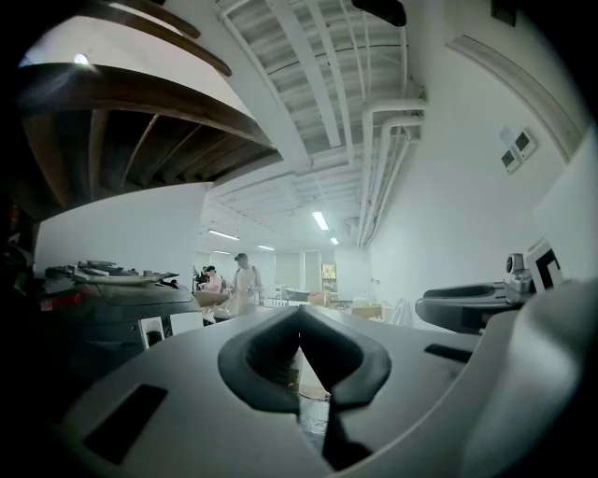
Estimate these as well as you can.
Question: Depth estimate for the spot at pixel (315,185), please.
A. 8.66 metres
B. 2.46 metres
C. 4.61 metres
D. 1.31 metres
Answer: B.

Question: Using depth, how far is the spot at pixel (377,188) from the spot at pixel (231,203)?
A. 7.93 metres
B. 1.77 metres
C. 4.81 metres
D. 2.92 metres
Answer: D.

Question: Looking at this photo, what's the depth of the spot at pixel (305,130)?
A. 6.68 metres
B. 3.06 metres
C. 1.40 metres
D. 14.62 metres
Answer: C.

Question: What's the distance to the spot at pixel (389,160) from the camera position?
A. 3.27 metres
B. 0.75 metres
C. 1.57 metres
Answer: C.

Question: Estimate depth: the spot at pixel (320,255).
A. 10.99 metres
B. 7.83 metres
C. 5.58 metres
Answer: C.

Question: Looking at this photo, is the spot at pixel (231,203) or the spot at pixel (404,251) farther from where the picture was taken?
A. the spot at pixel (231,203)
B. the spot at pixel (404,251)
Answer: A.

